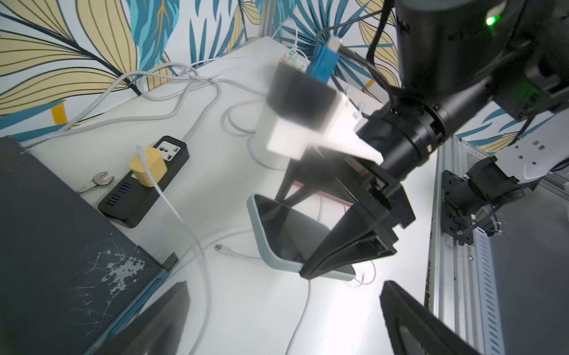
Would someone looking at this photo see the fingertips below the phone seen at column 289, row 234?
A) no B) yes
B) yes
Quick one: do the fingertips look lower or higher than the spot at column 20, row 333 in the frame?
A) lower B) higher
B) higher
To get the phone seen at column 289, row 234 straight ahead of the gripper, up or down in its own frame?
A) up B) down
B) down
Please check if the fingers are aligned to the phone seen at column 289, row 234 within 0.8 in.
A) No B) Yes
A) No
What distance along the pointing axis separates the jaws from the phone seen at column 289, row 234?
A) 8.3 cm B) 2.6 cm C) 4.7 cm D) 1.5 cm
A) 8.3 cm
